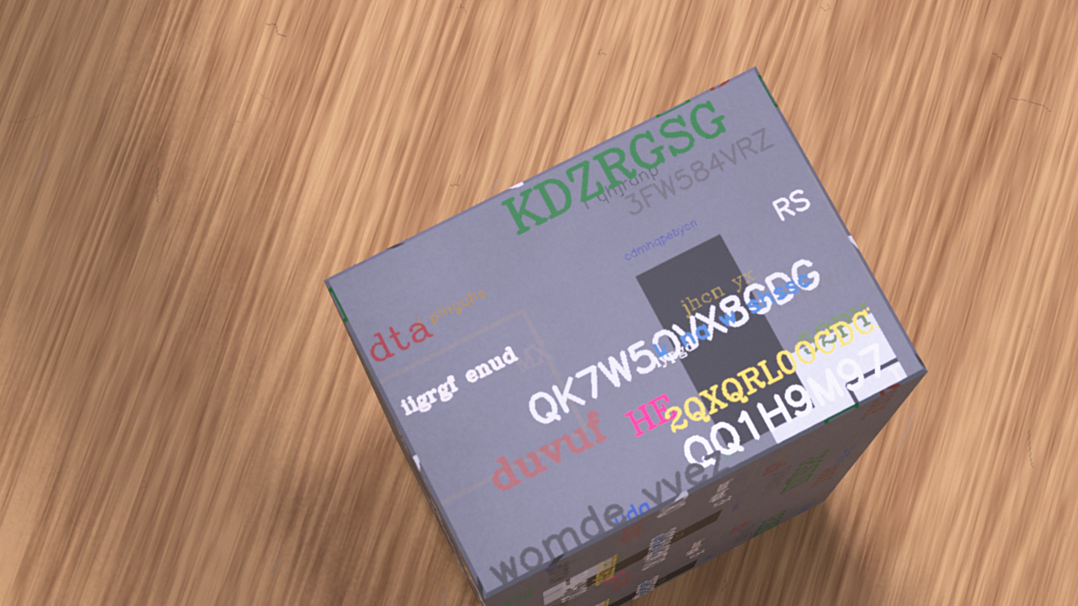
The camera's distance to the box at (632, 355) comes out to 16.0 inches.
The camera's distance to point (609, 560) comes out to 17.4 inches.
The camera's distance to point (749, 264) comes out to 16.1 inches.
